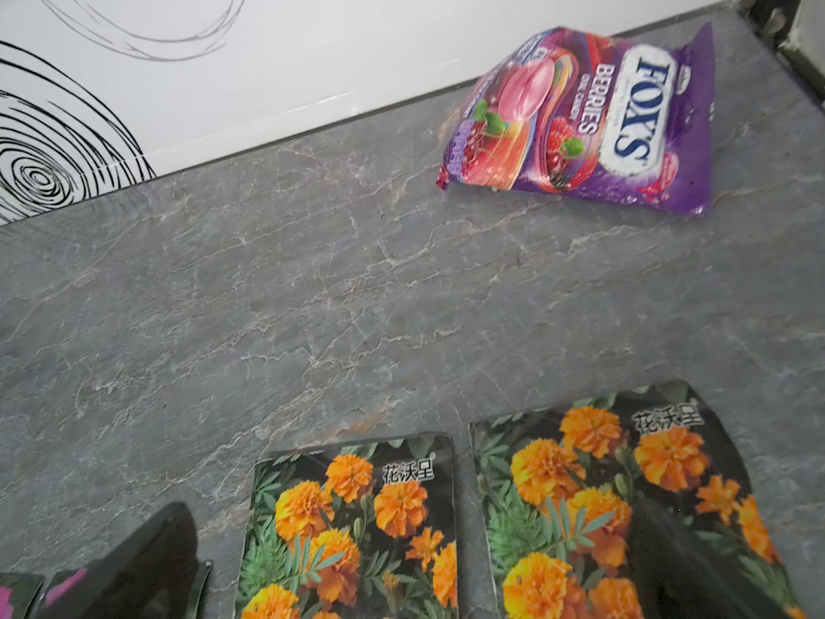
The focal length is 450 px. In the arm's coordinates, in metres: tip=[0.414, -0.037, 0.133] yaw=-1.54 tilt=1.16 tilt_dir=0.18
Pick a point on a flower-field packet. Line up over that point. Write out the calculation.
Flower-field packet: at (349, 562)
Where the gripper would land: (510, 587)
Gap right in the picture ~ -0.074 m
Gap up in the picture ~ 0.011 m
Picture right, in the arm's axes = (cos(yaw), sin(yaw)) = (cos(-1.54), sin(-1.54)) = (0.031, -1.000)
Picture up, in the arm's axes = (-sin(yaw), cos(yaw)) = (1.000, 0.031)
Move = gap right * picture right + gap up * picture up = -0.074 * (0.031, -1.000) + 0.011 * (1.000, 0.031) = (0.009, 0.074) m
Goal = tip + move = (0.414, -0.037) + (0.009, 0.074) = (0.423, 0.037) m
Length of the move = sqrt(0.009**2 + 0.074**2) = 0.075 m
Lined up already (within 0.02 m)? 0.075 >= 0.02, so no
